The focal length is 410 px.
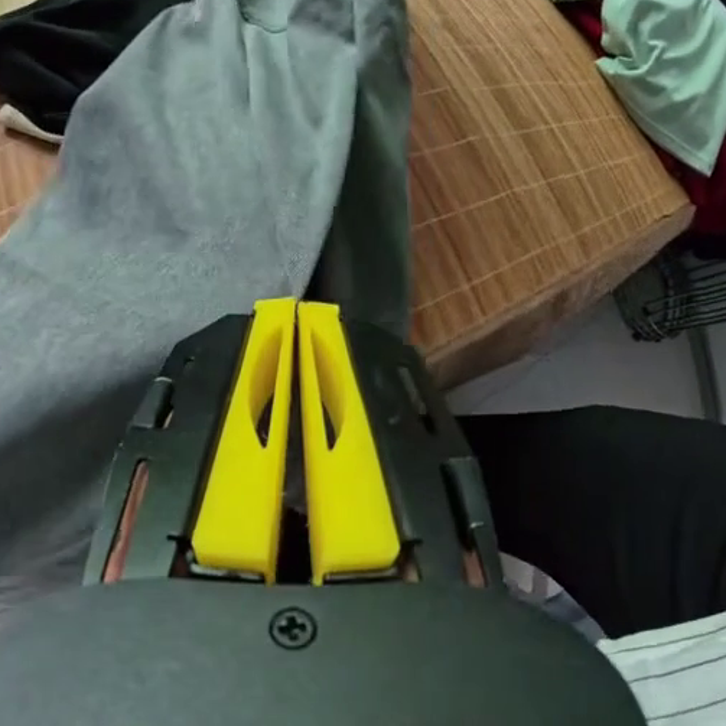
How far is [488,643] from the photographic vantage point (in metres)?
0.052

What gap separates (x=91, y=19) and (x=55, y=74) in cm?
7.9

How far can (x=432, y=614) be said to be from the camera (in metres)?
0.055

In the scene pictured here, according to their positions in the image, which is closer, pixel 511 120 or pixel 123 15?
pixel 123 15

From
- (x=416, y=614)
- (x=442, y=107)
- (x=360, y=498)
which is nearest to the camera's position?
(x=416, y=614)

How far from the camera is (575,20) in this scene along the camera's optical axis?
0.553m

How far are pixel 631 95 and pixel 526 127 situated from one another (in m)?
0.308

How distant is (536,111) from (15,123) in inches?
23.83

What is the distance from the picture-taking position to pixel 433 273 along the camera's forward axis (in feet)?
1.209

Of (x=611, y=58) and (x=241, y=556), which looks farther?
(x=611, y=58)

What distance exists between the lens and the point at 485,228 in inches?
15.70

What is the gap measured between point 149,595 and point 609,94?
2.771ft

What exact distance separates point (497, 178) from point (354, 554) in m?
0.446

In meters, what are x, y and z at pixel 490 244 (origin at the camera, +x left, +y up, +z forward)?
(-0.132, 0.117, 0.398)

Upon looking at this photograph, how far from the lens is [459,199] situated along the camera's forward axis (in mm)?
392

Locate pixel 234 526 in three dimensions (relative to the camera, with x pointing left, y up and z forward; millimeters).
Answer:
(21, -29, 66)

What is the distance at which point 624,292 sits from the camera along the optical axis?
1290 millimetres

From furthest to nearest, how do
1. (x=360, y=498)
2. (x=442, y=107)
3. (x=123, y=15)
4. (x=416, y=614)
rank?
(x=442, y=107)
(x=123, y=15)
(x=360, y=498)
(x=416, y=614)

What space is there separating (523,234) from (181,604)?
1.489 feet

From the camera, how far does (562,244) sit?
0.441 m

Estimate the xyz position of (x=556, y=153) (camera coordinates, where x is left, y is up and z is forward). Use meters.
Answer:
(-0.263, 0.261, 0.462)

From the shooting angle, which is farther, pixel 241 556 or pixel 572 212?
pixel 572 212

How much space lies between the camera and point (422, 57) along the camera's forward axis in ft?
1.317
